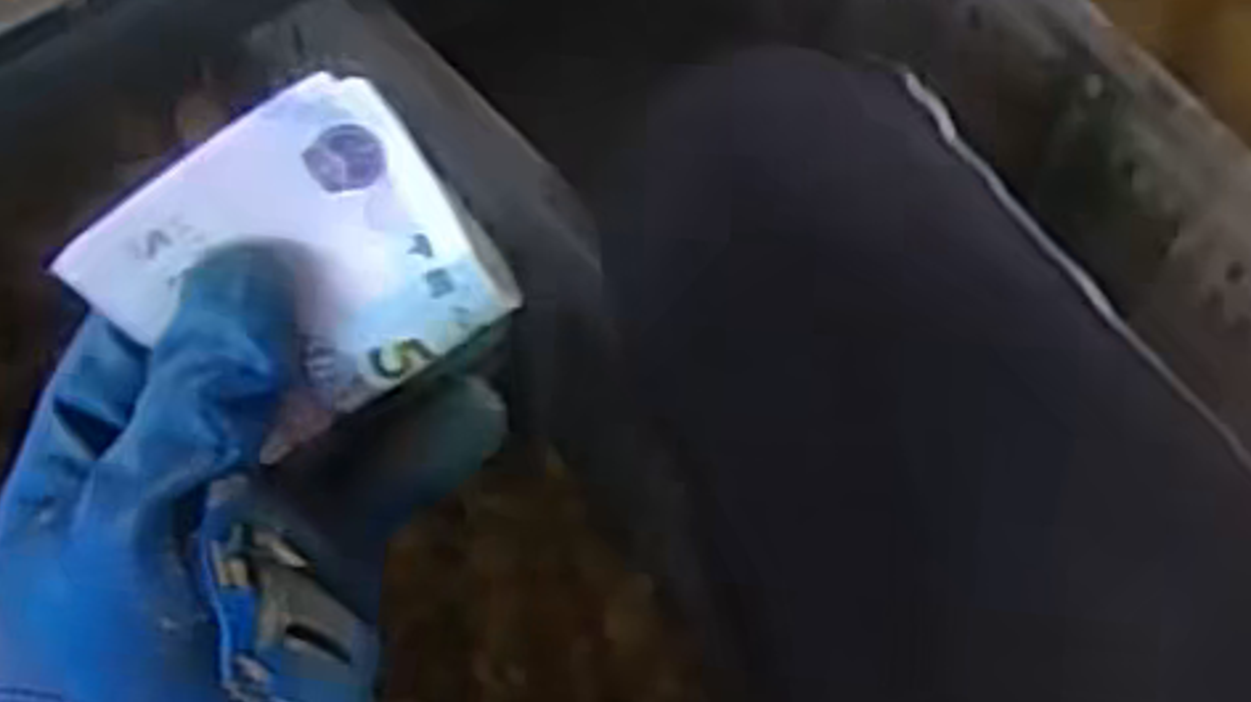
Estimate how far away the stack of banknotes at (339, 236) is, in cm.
32.0
